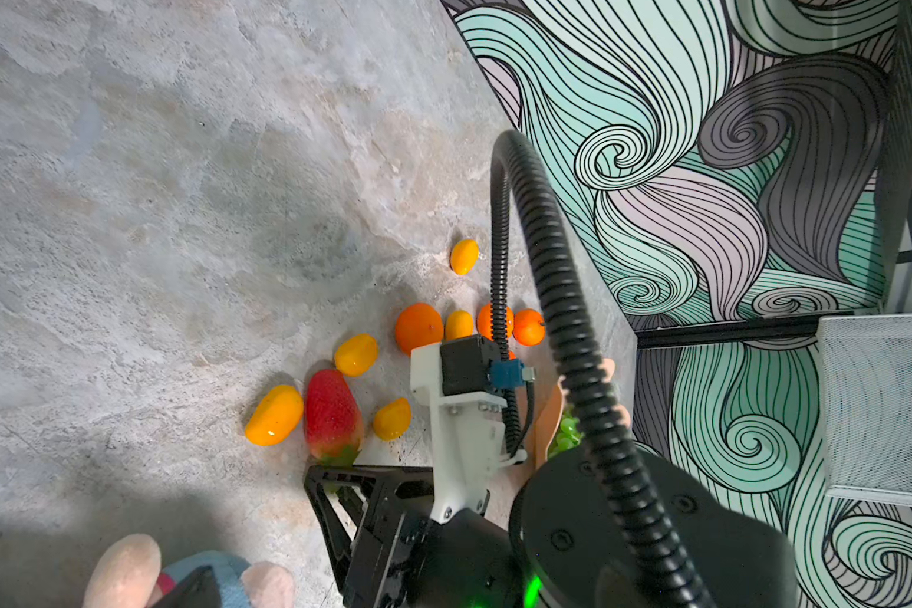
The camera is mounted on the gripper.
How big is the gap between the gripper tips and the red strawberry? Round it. 17cm from the fingertips.
